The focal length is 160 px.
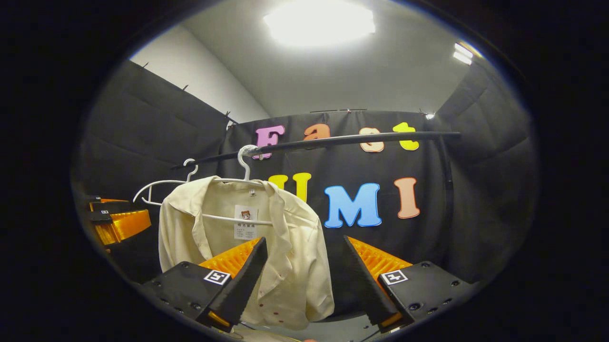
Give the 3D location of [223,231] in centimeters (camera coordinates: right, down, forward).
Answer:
(-17.7, 13.8, 27.5)

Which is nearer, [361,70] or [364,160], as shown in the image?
[364,160]

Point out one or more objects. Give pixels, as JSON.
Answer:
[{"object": "empty hanger", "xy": [159, 187]}]

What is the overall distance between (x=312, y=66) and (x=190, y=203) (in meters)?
2.266

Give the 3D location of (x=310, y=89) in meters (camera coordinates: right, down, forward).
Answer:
(0.078, -1.562, 2.109)

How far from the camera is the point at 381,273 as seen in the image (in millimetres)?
69

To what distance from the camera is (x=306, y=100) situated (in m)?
2.385

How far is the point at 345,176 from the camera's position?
2.976ft

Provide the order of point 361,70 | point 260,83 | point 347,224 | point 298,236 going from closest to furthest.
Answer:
1. point 298,236
2. point 347,224
3. point 361,70
4. point 260,83

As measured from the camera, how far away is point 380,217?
2.537ft

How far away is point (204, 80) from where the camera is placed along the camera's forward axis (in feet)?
4.271

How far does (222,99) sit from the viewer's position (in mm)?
1686

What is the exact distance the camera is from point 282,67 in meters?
1.624

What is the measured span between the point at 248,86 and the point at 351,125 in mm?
2089

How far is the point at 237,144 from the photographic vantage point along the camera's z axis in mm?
1195

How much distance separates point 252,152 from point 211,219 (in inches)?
7.44

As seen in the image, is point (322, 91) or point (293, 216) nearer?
point (293, 216)

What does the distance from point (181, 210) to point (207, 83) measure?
2162 millimetres
